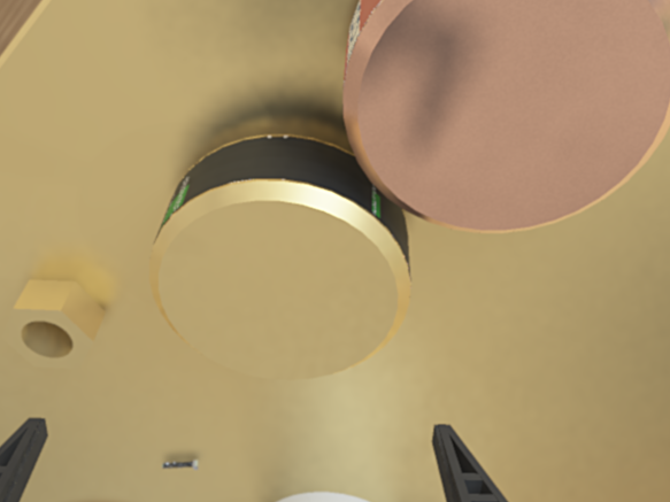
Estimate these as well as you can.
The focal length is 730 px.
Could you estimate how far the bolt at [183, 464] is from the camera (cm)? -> 34.6 cm
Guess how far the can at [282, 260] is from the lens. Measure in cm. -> 22.3 cm
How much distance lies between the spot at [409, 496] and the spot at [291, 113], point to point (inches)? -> 8.4 in
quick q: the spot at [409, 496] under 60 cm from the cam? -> yes
